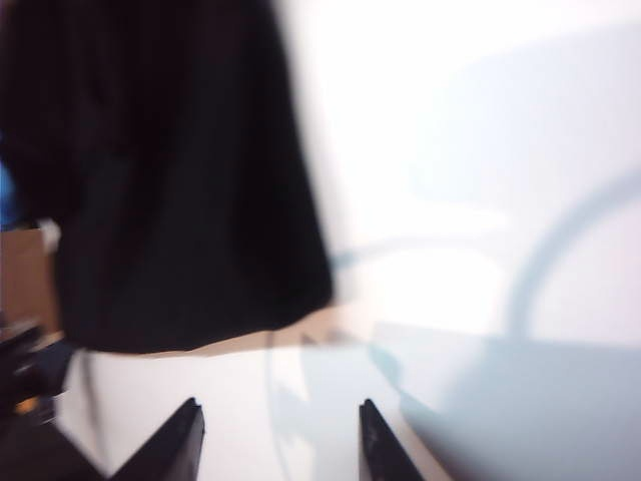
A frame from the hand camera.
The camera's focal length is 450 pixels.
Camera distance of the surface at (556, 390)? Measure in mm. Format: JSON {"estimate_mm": 85}
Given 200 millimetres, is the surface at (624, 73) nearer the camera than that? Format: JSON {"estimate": true}
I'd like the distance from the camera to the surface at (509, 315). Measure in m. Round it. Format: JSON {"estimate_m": 0.09}
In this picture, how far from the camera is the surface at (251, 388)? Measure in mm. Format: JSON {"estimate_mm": 189}
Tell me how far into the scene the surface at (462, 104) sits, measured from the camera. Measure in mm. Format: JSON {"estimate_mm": 90}
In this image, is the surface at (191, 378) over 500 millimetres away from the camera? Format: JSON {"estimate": false}
